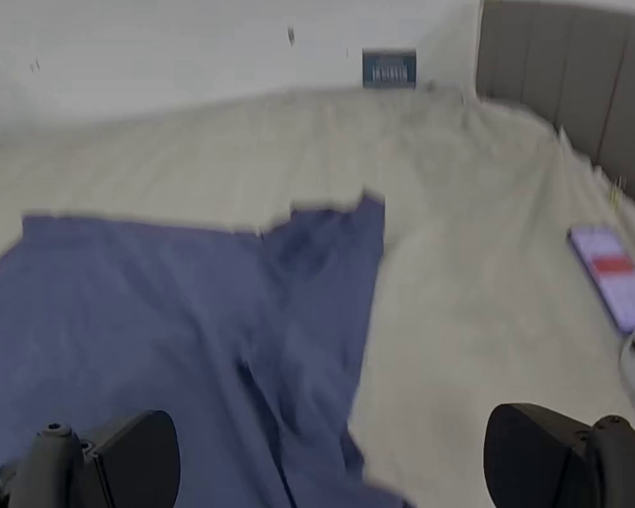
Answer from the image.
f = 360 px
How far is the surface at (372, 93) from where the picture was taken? about 940 mm
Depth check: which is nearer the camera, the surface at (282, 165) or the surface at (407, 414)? the surface at (407, 414)
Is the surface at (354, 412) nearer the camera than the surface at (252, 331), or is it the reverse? the surface at (354, 412)
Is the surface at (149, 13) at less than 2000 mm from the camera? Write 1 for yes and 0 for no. 1
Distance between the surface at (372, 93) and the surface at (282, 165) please about 500 mm
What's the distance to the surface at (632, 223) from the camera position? about 366 mm
